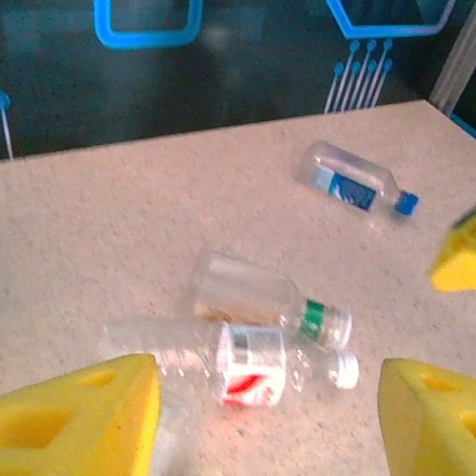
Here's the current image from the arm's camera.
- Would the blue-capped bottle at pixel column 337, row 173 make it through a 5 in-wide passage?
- yes
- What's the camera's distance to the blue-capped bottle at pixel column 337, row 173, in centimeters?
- 64.7 cm
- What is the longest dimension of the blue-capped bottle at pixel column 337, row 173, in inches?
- 6.4 in
